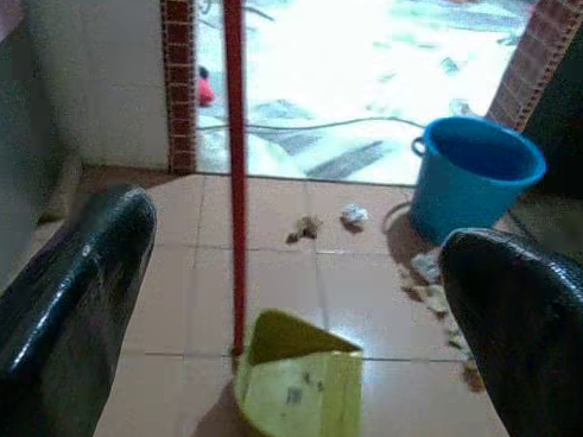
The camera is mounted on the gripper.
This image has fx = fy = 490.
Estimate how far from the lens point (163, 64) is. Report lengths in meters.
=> Point (163, 64) sits about 1.13 m away.
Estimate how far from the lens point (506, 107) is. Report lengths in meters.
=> Point (506, 107) sits about 1.39 m away.
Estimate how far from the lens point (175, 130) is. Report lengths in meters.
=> Point (175, 130) sits about 1.24 m away.
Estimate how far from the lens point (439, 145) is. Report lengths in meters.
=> Point (439, 145) sits about 1.27 m away.
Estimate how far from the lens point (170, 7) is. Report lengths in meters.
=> Point (170, 7) sits about 1.04 m away.
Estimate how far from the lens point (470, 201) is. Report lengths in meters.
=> Point (470, 201) sits about 1.12 m away.
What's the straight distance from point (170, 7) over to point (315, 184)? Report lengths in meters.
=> About 0.59 m apart.
